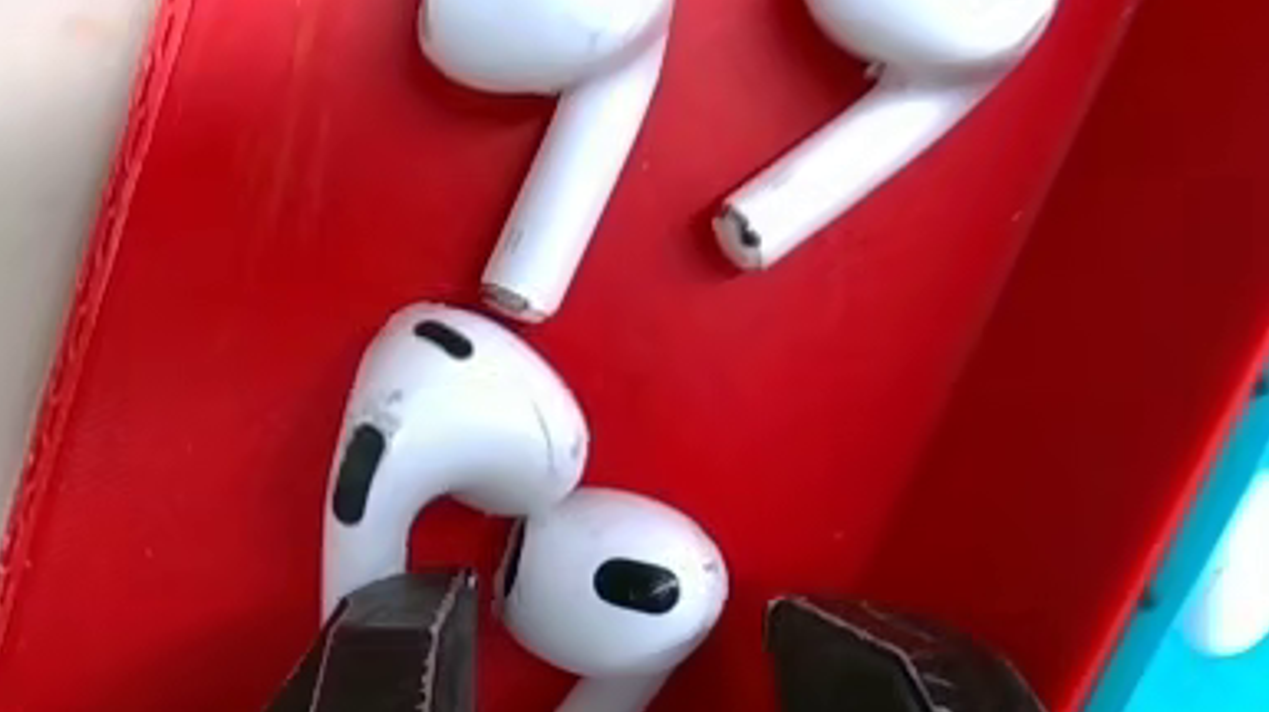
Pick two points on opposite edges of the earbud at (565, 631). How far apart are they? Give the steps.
Real span: about 1.7 cm
Endpoints: (498, 578), (648, 697)
Span in the image = sqrt((648 - 498)^2 + (697 - 578)^2) = 191 px
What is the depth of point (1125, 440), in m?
0.092
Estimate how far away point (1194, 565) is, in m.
0.089
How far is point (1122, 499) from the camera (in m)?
0.091
